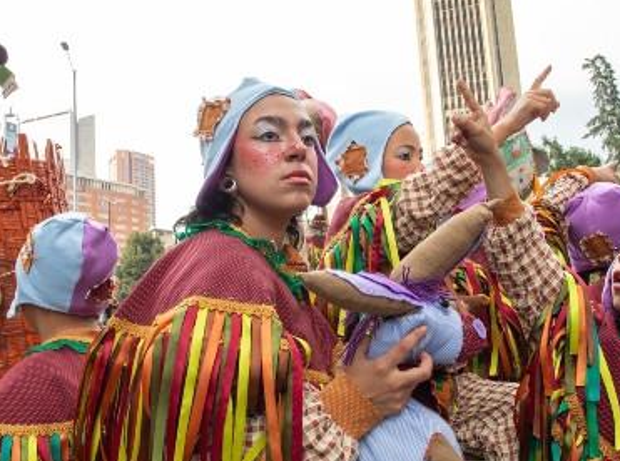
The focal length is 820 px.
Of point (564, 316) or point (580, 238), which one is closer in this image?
point (564, 316)

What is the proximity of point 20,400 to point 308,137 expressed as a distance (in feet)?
3.43

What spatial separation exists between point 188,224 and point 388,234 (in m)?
0.76

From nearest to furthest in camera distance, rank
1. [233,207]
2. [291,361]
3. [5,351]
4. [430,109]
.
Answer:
1. [291,361]
2. [233,207]
3. [5,351]
4. [430,109]

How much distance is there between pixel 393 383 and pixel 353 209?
118 centimetres

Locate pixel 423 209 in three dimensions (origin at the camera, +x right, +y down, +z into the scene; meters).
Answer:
(0.33, -0.06, 2.37)

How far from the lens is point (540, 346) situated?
7.83 feet

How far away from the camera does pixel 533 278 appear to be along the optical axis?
7.83 feet

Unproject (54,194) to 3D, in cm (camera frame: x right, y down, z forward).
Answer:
(-155, -22, 487)

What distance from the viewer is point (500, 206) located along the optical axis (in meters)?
2.28

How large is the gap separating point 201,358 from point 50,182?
3.60 meters

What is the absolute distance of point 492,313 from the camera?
304 cm

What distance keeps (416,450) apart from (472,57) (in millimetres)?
65067

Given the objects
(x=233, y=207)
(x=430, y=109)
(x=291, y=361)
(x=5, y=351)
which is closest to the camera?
(x=291, y=361)

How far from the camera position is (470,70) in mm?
63647

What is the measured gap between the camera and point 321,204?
2141mm

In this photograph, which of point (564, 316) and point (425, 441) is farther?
point (564, 316)

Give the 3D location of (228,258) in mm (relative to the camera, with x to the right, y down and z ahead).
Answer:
(-170, 56, 1685)

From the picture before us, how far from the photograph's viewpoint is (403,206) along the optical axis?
2393 mm

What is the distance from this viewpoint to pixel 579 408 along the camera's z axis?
2.30 meters

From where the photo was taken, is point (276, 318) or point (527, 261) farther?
point (527, 261)

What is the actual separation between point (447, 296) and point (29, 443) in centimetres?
115

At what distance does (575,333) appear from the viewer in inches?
91.1
